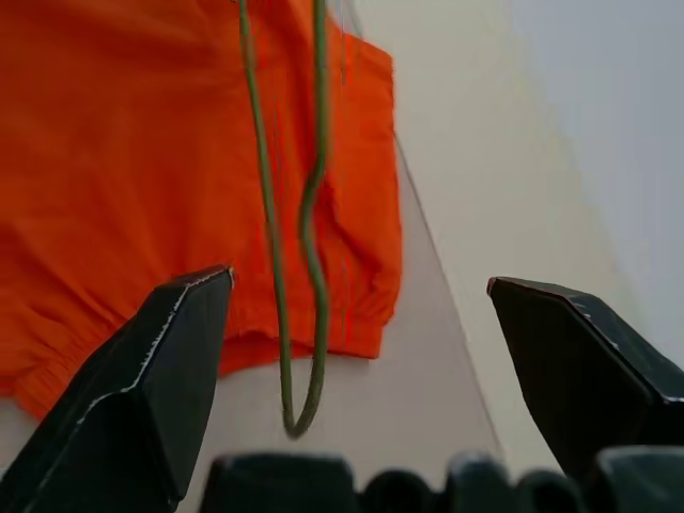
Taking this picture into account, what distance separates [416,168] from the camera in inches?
15.01

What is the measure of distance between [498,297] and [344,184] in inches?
8.94

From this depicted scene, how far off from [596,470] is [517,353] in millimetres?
40

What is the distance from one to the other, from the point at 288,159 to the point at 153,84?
0.323ft

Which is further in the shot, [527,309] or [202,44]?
[202,44]

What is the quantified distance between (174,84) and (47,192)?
0.107 m

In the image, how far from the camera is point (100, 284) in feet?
0.715

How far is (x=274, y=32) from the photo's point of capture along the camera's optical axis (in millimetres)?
317

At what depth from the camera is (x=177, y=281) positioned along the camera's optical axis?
0.263 feet

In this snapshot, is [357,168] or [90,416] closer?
[90,416]

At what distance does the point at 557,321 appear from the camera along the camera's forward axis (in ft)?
0.243

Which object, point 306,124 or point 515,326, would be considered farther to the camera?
point 306,124

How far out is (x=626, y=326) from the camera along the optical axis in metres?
0.068

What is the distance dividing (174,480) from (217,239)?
0.653 ft

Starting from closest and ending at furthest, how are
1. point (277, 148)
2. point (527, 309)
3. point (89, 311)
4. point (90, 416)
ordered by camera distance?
point (90, 416)
point (527, 309)
point (89, 311)
point (277, 148)

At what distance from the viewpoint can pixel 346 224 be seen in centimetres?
30.4

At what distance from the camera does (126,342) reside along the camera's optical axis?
0.063m

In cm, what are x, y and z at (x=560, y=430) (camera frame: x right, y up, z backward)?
(4.0, -3.1, -7.4)

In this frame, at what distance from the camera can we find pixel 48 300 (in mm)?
207

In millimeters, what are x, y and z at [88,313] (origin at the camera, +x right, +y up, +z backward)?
(-125, -29, -211)

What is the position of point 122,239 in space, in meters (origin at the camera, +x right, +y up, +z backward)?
(-0.118, 0.009, -0.231)

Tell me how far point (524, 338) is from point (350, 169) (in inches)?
9.93

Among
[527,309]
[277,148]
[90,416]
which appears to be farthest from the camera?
[277,148]
